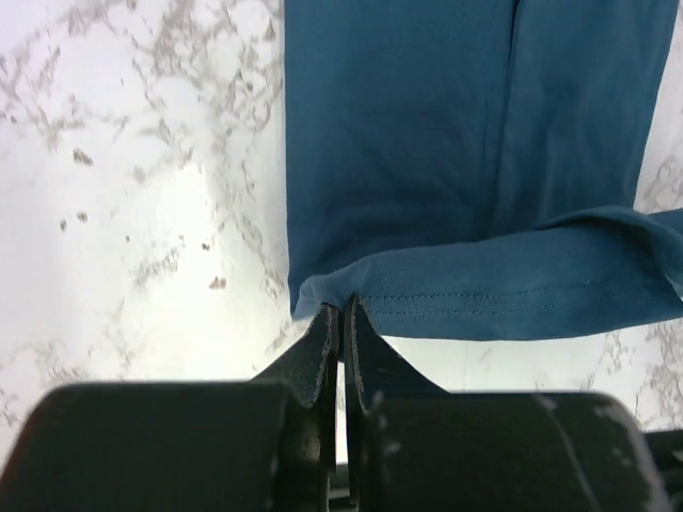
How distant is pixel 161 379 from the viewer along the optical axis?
271 millimetres

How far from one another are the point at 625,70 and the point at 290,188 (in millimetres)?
225

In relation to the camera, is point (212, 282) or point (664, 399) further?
point (664, 399)

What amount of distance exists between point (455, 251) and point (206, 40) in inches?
7.04

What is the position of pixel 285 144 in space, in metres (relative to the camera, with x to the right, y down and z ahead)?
(-0.037, -0.067, 0.248)

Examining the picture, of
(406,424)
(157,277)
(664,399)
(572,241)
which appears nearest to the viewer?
(406,424)

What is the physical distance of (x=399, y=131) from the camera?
0.25 m

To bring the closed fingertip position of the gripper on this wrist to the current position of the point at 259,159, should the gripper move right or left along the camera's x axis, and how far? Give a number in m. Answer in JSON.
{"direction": "left", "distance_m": 0.051}

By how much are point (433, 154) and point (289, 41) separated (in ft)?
0.34

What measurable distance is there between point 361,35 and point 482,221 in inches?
5.23

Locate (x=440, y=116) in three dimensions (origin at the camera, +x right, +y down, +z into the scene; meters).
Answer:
(0.055, -0.084, 0.249)

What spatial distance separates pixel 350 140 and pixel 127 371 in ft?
0.66

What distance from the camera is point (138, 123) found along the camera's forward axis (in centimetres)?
23.5

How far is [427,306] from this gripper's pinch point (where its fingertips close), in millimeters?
41

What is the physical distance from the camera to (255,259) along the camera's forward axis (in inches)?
10.29

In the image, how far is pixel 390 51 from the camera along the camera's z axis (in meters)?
0.24

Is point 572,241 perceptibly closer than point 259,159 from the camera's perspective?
Yes

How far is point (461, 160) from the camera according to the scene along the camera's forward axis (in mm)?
256

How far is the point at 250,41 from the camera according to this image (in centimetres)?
23.4

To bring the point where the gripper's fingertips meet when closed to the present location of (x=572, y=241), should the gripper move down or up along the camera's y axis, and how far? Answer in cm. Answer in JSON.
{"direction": "up", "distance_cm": 2.6}

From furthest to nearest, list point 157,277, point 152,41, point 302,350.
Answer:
point 157,277, point 152,41, point 302,350

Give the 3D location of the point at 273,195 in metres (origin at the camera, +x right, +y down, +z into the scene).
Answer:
(-0.045, -0.038, 0.255)

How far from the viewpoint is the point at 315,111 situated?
0.24 meters

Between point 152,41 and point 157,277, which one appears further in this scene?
point 157,277

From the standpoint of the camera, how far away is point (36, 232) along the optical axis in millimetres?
240

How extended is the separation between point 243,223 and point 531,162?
0.18 m

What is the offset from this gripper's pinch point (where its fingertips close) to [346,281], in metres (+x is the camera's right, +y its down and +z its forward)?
(0.001, -0.010, 0.010)
